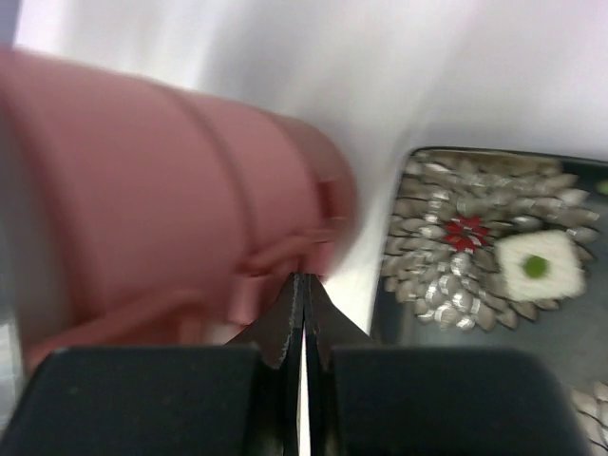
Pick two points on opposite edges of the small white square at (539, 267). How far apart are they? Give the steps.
Real size ≈ 4.0 cm
Opposite edges: (534, 233), (545, 298)
Size in the image = √((545 - 534)² + (298 - 233)²) = 66 px
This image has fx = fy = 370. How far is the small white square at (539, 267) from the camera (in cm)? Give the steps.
Distance = focal length · real size / size in the image = 370 · 4.0 / 66 = 22.4 cm
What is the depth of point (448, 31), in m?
0.24
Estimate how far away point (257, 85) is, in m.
0.30
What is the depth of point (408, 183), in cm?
24.6
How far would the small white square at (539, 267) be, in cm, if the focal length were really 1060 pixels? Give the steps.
Distance = focal length · real size / size in the image = 1060 · 4.0 / 66 = 64.2 cm
